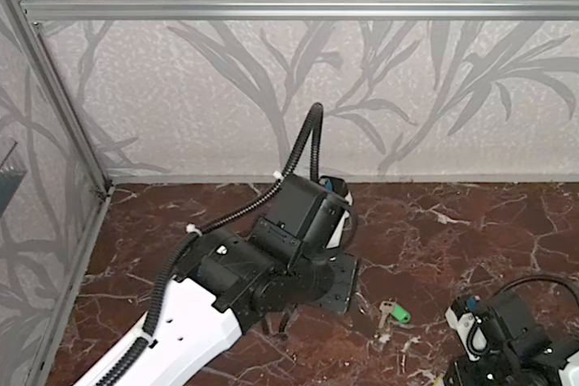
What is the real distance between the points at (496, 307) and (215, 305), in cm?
38.1
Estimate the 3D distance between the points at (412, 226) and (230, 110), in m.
0.417
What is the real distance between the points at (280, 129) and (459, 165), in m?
0.384
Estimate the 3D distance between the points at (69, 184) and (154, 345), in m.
0.841
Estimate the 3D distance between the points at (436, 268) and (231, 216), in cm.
61.4
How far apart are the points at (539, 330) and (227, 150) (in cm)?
74.9
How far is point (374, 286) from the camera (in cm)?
107.9
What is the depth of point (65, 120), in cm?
110.5
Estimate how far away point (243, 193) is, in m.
1.218
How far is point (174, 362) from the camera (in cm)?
46.2
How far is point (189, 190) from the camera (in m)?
1.233
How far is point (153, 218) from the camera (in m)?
1.177
